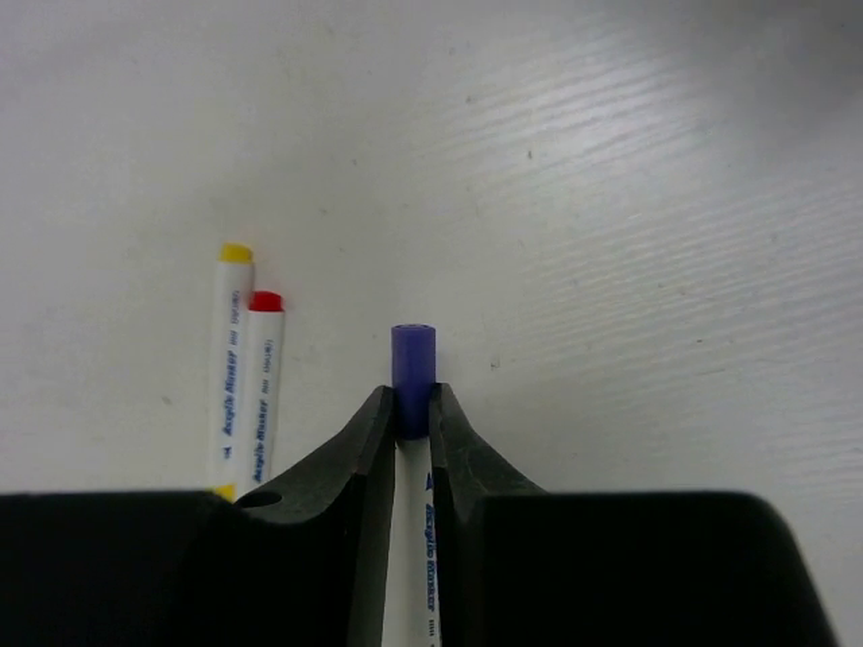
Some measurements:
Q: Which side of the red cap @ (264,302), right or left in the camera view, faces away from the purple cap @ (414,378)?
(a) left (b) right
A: a
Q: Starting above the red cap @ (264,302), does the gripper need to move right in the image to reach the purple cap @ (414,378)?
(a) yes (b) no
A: a
